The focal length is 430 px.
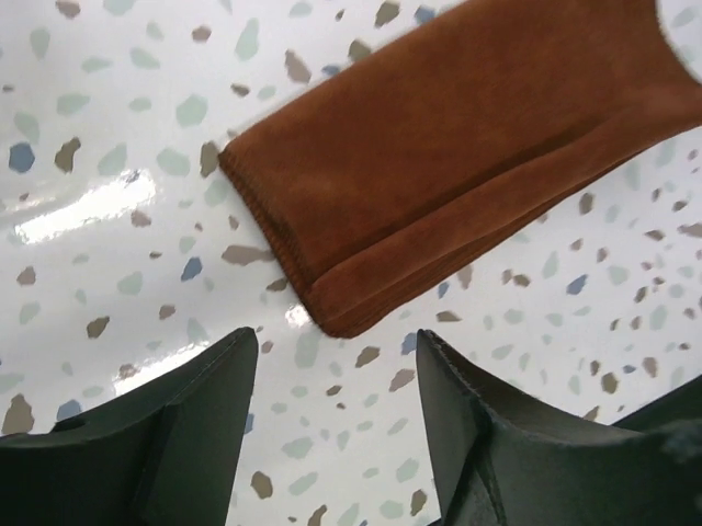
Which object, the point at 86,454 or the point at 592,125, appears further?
the point at 592,125

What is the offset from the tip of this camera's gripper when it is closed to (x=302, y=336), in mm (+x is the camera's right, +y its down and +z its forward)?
(-28, 21, 125)

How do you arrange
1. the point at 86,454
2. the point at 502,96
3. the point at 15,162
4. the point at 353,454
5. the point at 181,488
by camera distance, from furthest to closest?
the point at 353,454
the point at 502,96
the point at 15,162
the point at 181,488
the point at 86,454

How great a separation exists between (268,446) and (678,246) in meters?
0.346

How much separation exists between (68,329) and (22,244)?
5.2cm

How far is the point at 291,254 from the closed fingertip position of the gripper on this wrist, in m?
0.114

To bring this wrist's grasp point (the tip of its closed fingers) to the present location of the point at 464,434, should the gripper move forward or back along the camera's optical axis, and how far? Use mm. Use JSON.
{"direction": "back", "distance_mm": 64}

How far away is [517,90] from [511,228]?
0.089m

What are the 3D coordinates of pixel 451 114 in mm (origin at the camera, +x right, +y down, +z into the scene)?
(57, -94, 263)

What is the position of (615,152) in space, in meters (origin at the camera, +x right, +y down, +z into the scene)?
(0.165, -0.073, 0.270)

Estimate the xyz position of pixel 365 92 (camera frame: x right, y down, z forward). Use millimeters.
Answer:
(4, -101, 247)

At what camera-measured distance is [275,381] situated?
0.273 meters

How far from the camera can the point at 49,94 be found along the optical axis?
224mm

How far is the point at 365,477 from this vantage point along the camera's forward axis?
0.297 m

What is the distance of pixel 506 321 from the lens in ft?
1.009

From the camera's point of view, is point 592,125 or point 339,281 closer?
point 339,281

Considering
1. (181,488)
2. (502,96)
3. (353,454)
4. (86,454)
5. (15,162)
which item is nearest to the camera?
(86,454)

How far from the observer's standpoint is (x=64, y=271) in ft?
0.775

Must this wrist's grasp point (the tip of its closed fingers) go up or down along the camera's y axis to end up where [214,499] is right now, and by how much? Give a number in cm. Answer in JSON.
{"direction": "down", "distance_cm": 3.2}

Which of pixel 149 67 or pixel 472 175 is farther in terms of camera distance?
pixel 472 175

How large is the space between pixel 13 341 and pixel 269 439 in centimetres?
15.7

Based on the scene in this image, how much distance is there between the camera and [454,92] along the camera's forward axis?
261 mm

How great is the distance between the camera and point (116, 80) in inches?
9.08

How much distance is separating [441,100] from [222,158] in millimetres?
135

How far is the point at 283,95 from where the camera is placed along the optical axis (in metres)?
0.252

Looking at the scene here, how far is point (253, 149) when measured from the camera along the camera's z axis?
0.235m

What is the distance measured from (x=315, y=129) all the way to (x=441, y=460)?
19.2 cm
